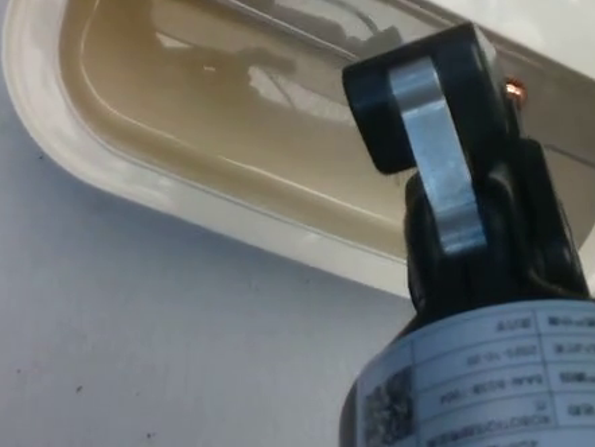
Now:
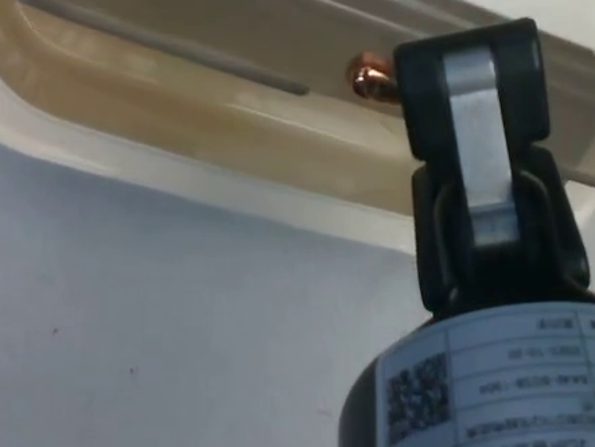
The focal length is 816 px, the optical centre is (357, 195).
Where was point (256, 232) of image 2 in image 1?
[280, 300]
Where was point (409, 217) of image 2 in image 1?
hidden
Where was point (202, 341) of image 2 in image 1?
[220, 408]
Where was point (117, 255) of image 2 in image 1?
[147, 314]
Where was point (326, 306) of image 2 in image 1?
[342, 379]
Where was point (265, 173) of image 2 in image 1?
[304, 220]
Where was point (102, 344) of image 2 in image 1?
[124, 404]
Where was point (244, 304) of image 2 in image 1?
[263, 373]
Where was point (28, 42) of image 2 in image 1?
[91, 104]
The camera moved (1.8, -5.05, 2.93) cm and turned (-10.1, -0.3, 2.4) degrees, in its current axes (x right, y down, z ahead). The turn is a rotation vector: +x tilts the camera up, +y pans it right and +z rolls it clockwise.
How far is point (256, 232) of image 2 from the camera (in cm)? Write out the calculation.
Match in image 1: (280, 300)
Lens distortion: small
With the camera's turn undone = (280, 300) rotated by (10.1, 0.3, -2.4) degrees = (286, 159)
Disparity in y = 159 - 232 = -73 px
Pixels from centre = 159 - 195 = -36 px
Depth = (focal length · move down - pixels from centre · move ahead) / disparity = (816 · (-5.05) - (-36) · 2.93) / (-73) = (-4120.8 - (-105.48)) / (-73) = -4015.32 / (-73) = 55.0 cm
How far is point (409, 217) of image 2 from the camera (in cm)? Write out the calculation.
Match in image 1: hidden, so can't triangulate
Depth ≈ 41.7 cm
